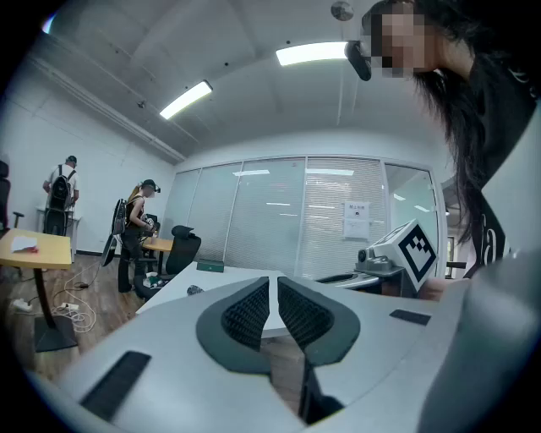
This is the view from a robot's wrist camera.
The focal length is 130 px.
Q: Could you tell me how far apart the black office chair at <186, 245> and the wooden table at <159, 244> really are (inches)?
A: 27.4 inches
